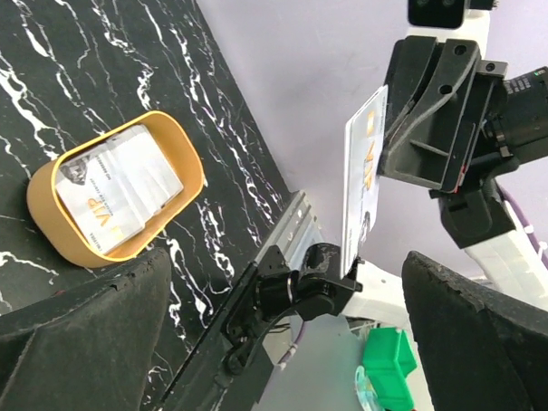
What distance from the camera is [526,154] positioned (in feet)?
1.061

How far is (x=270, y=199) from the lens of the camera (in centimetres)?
68.7

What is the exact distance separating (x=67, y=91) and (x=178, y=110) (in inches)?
6.38

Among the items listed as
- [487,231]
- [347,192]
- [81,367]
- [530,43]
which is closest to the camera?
[81,367]

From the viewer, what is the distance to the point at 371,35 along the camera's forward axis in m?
0.622

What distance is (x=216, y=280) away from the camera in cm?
50.2

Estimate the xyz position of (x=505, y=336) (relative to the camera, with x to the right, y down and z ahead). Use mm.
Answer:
(46, 26, 74)

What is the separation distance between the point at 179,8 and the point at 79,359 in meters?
0.620

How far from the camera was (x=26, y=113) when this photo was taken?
344 millimetres

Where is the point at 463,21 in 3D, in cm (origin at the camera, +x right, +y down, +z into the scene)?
(13.6, -13.2, 27.3)

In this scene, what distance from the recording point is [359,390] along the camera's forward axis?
78.5 centimetres

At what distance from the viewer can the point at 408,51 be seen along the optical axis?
0.268 m

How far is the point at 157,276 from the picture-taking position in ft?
0.441

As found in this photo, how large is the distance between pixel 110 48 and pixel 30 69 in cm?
11.2

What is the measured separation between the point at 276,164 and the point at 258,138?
68 mm

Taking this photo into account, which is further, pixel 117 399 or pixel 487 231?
pixel 487 231

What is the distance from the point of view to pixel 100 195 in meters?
0.365

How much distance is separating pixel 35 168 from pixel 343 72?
0.495 m

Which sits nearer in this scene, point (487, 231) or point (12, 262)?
point (12, 262)

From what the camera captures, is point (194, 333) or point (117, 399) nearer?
point (117, 399)

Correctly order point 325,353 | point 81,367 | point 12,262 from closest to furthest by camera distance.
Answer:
point 81,367 → point 12,262 → point 325,353

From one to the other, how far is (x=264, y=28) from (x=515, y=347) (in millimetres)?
684

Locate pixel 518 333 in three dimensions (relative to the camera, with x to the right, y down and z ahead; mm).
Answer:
(46, 24, 70)
